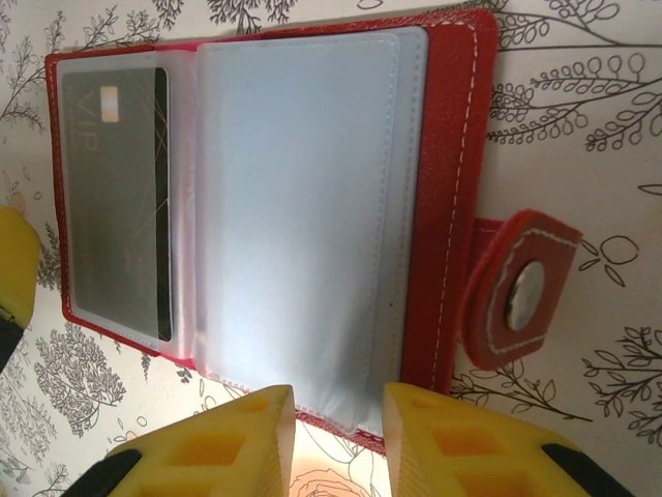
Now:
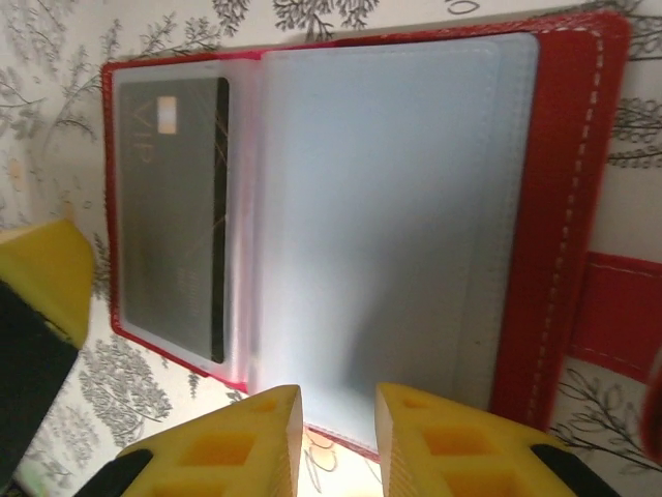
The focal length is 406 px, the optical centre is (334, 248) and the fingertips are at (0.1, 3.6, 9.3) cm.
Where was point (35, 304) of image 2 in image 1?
out of view
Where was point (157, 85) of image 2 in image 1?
[99, 75]
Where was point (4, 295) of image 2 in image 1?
out of view
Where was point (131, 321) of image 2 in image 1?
[82, 307]
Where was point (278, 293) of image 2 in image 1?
[220, 271]
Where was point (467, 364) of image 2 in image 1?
[382, 326]
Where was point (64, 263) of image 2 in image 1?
[9, 245]
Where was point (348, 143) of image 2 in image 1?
[274, 128]
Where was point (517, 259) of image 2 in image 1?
[418, 227]
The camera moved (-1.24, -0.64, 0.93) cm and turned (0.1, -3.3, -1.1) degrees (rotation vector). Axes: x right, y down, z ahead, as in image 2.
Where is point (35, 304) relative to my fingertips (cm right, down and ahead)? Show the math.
Same point in image 1: out of view, so can't triangulate
Estimated depth ≈ 9.9 cm
Right of the camera = (x − centre x) × depth ÷ focal length = (35 − 334) × 9.9 ÷ 406 = -7.3 cm
Down from the camera = (y − centre y) × depth ÷ focal length = (304 − 248) × 9.9 ÷ 406 = 1.4 cm
Offset = (right, down, depth) − fingertips = (-7.3, 1.4, 9.9) − (0.1, 3.6, 9.3) = (-7.4, -2.2, 0.6) cm
Would the fingertips close on that exact spot? no
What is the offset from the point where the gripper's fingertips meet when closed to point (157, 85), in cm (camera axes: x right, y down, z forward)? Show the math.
Same point in image 1: (99, 75)
Lens distortion: small, but there's too little parallax to triangulate reliably
Estimated depth ≈ 12.5 cm
Right of the camera = (x − centre x) × depth ÷ focal length = (157 − 334) × 12.5 ÷ 406 = -5.4 cm
Down from the camera = (y − centre y) × depth ÷ focal length = (85 − 248) × 12.5 ÷ 406 = -5.0 cm
Offset = (right, down, depth) − fingertips = (-5.4, -5.0, 12.5) − (0.1, 3.6, 9.3) = (-5.5, -8.6, 3.2) cm
Would the fingertips close on that exact spot? no
